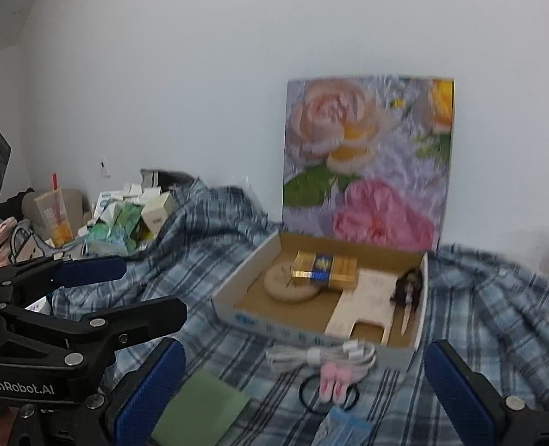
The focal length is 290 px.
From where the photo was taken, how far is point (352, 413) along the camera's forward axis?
19.8 centimetres

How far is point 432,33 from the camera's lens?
1.094 ft

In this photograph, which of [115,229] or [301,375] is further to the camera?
[115,229]

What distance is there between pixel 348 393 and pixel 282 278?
186mm

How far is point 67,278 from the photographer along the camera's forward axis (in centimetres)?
15.1

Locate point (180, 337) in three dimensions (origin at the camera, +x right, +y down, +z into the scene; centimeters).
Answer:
(-11.8, 13.7, 31.5)

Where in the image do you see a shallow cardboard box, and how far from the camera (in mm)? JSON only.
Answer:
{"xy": [253, 320], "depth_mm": 297}

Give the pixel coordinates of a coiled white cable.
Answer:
[318,354]

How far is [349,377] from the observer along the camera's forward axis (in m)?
0.21

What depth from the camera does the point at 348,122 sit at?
0.44 m

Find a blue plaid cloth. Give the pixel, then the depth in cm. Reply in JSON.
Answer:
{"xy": [489, 366], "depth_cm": 20.4}

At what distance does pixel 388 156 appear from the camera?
41.2cm

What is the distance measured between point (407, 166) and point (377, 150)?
0.176 feet

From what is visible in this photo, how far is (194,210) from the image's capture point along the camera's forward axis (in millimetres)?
516

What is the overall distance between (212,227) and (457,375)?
0.50 meters

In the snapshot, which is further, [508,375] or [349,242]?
[349,242]

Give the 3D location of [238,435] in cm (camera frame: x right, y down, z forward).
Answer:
(-3.6, 17.7, 19.1)

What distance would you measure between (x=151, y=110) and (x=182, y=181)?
0.860 ft

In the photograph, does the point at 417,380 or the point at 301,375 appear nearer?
the point at 417,380

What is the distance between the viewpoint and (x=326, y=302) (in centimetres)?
34.5
